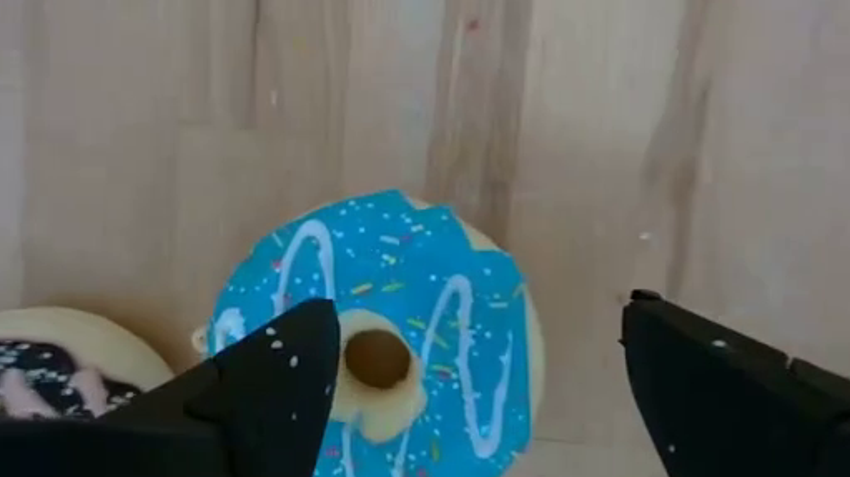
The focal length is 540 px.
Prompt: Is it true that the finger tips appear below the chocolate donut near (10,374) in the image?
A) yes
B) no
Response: B

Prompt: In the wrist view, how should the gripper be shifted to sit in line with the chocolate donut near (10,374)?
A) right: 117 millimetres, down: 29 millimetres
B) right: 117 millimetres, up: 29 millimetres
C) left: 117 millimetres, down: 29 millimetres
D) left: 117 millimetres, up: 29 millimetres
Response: C

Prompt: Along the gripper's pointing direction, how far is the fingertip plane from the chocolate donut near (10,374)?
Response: 16 millimetres

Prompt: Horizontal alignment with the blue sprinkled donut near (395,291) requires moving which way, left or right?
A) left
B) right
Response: A

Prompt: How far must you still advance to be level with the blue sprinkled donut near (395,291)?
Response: 9 millimetres

